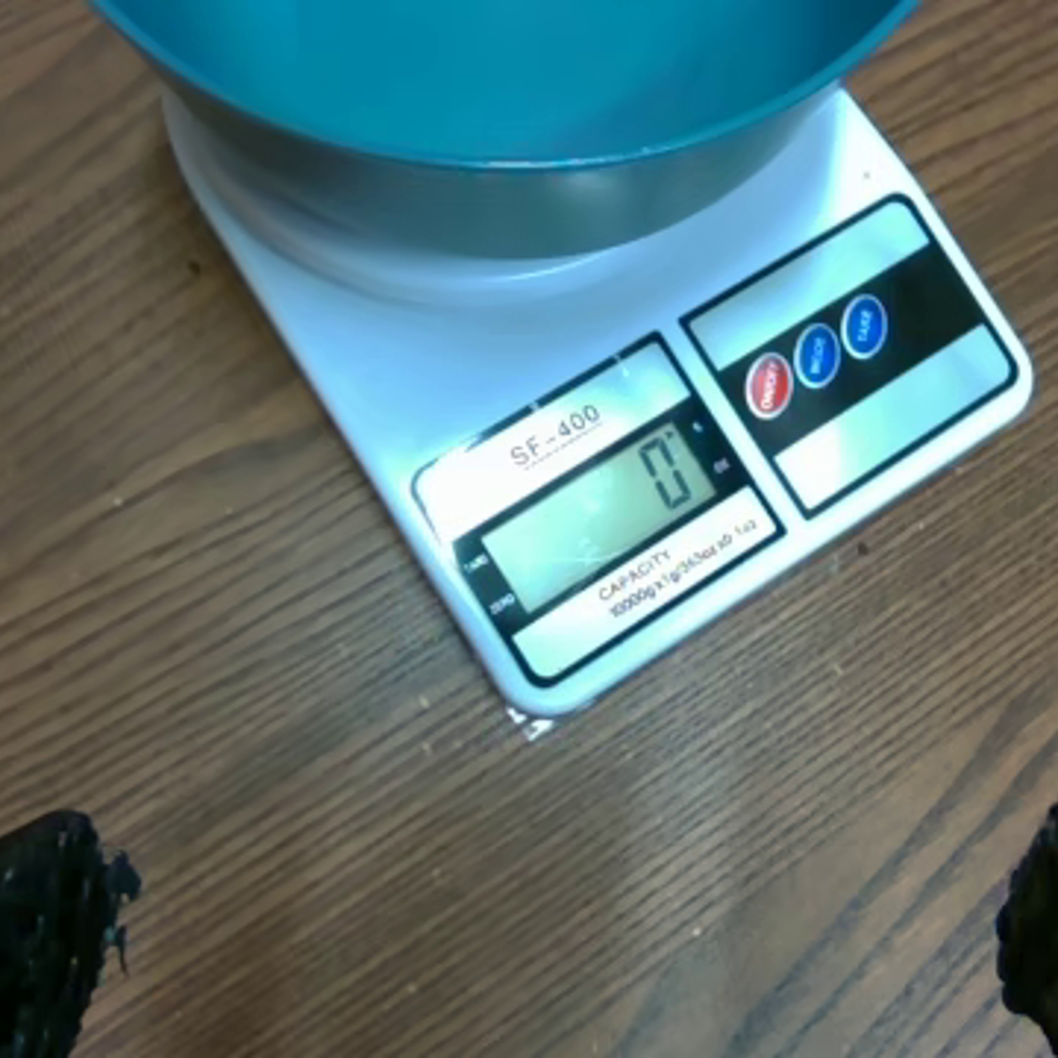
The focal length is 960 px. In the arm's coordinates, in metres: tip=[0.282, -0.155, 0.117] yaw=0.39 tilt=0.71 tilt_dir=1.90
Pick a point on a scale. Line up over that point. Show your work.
Scale: at (395, 336)
Spot straight below the gripper: (542, 818)
Offset right in the image: about -0.036 m
Offset up in the image: about 0.105 m
Image right, in the arm's axes = (cos(yaw), sin(yaw)) = (cos(0.39), sin(0.39)) = (0.925, 0.380)
Image up, in the arm's axes = (-sin(yaw), cos(yaw)) = (-0.380, 0.925)
Move = offset right * image right + offset up * image up = -0.036 * (0.925, 0.380) + 0.105 * (-0.380, 0.925) = (-0.073, 0.083) m
New position = tip + move = (0.282, -0.155) + (-0.073, 0.083) = (0.209, -0.072) m
Length of the move = sqrt((-0.073)^2 + 0.083^2) = 0.111 m
Lined up to begin with (within 0.02 m)? 0.111 >= 0.02, so no
